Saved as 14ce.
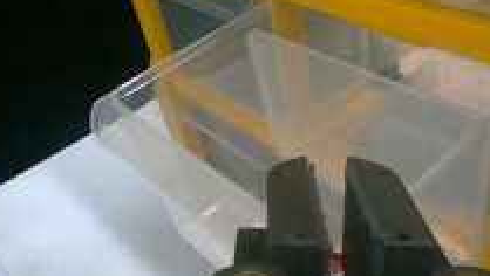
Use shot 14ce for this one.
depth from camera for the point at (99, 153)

About 52 centimeters.

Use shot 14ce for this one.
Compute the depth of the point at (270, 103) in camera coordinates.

It's 24 centimeters away.

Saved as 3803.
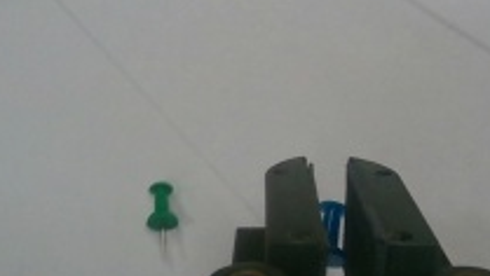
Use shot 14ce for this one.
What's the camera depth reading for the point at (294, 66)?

That's 21 centimeters.

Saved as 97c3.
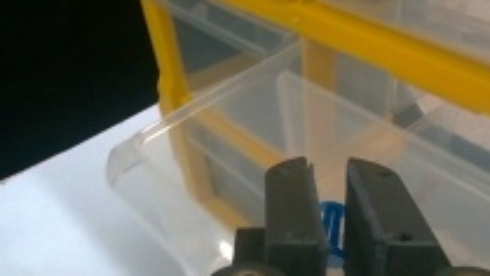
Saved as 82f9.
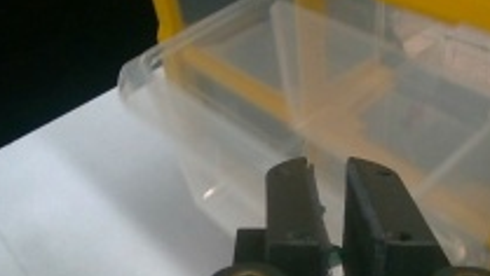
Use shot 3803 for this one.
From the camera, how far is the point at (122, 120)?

Around 18 centimeters.

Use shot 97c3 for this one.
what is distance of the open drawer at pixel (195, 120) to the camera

Looks like 19 centimeters.

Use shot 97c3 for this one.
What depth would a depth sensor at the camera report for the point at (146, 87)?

Roughly 133 centimeters from the viewpoint.

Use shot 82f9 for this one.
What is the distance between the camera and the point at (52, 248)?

Close to 40 centimeters.

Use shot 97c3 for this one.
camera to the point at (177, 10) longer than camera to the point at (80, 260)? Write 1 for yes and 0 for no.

0

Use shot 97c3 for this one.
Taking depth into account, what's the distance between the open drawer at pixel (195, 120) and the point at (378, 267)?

It comes to 12 centimeters.

